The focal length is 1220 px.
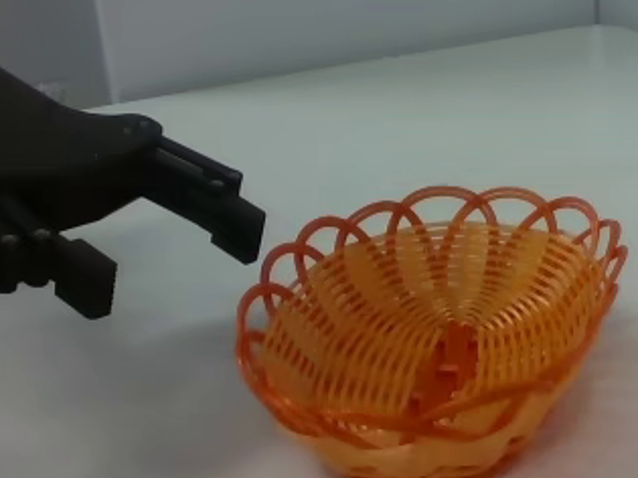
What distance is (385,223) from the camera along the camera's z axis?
0.586 m

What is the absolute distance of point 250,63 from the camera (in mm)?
912

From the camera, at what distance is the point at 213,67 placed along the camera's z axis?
90.5 cm

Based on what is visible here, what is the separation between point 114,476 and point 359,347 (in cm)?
8.9

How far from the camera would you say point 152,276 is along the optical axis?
55.5 cm

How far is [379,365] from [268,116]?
0.413 meters

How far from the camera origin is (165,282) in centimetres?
54.9

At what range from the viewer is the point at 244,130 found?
77.6 centimetres

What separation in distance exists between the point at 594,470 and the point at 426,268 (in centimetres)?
10.5

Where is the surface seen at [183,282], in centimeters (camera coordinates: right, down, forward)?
(-5.9, 1.9, 54.7)

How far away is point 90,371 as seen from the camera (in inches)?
18.64

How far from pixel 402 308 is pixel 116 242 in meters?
0.212

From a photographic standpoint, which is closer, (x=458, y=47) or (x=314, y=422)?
(x=314, y=422)

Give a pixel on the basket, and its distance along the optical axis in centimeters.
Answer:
[432, 335], 42.3 centimeters

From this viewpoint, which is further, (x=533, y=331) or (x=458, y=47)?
(x=458, y=47)

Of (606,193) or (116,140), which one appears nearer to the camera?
(116,140)

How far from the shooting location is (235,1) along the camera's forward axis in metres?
0.894

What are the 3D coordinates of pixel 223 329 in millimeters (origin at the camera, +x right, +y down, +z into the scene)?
(-38, 36, 496)
